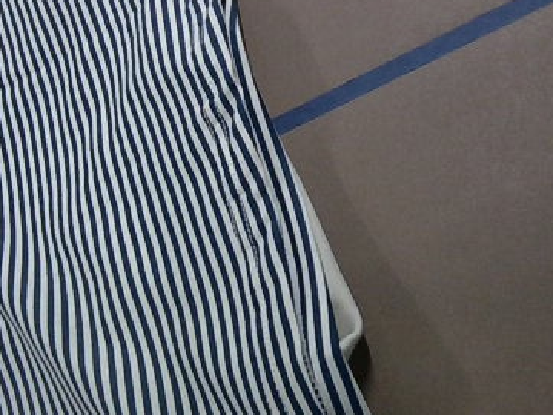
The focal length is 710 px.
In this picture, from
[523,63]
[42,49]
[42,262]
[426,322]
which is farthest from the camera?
[42,49]

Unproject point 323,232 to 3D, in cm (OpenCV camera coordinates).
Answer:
(2.0, 1.1, 30.0)

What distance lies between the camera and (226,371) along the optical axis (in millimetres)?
281

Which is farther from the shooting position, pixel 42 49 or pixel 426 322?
pixel 42 49

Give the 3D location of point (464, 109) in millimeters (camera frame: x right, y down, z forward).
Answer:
(78, -40, 299)

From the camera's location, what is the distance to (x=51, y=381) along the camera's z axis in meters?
0.32

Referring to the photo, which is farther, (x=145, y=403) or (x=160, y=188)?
(x=160, y=188)

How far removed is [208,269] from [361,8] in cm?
14.1

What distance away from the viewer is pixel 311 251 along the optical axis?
0.935ft

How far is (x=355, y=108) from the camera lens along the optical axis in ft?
1.04

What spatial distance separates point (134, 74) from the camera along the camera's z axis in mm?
363

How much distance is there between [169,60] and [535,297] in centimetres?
20.2

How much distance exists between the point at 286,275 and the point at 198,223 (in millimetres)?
57

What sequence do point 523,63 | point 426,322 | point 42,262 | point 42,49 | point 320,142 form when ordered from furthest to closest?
point 42,49
point 42,262
point 320,142
point 523,63
point 426,322

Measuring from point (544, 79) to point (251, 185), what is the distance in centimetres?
12.7

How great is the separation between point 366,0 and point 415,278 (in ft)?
0.45

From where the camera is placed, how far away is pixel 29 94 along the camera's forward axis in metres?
0.40

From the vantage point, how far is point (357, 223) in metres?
0.30

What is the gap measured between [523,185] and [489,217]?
1.8cm

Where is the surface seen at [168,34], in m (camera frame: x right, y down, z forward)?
(-0.054, -0.086, 0.361)

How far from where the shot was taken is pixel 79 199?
0.35 meters

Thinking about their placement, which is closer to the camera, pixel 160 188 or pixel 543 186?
pixel 543 186

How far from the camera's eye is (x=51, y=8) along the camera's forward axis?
403 mm
